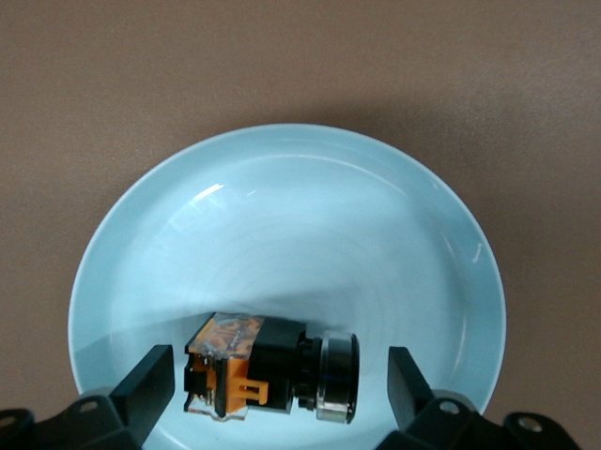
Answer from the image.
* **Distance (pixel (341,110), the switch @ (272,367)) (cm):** 10.8
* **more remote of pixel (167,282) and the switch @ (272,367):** pixel (167,282)
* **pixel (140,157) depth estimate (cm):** 15.5
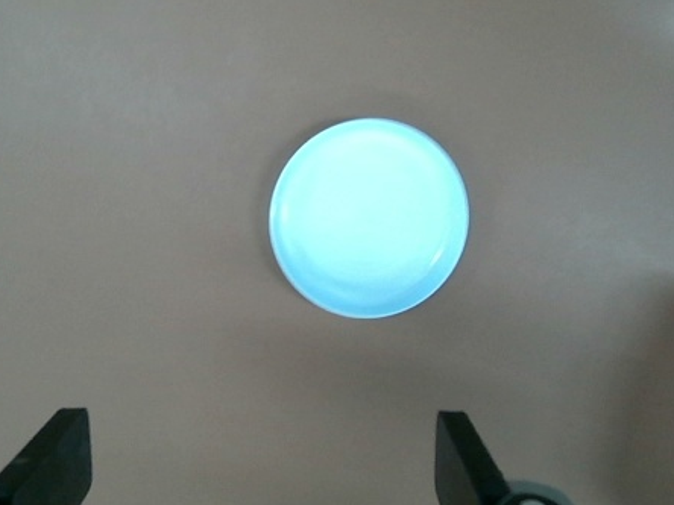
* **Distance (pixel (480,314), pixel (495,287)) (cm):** 3.1
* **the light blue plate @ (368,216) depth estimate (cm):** 56.2
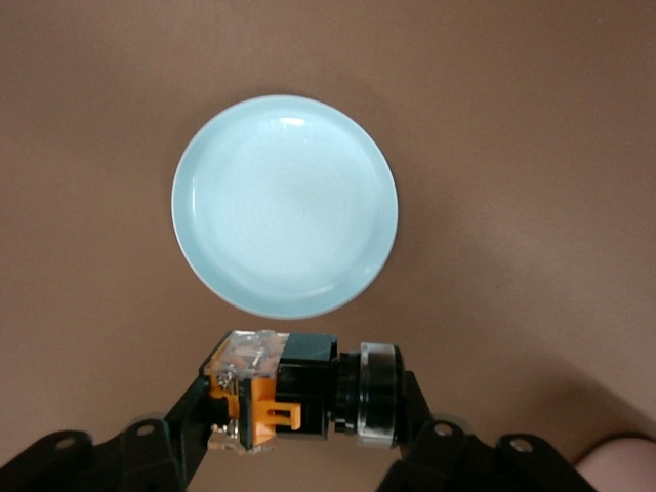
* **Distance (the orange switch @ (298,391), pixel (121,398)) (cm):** 35.7
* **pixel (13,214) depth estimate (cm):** 34.4
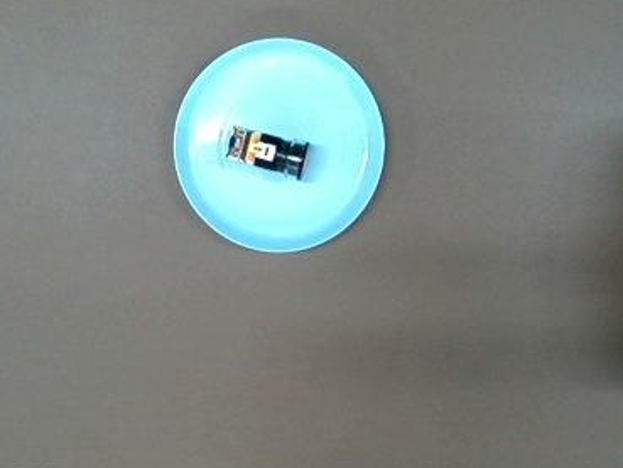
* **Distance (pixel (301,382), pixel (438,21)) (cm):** 35.1
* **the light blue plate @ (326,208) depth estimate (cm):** 59.6
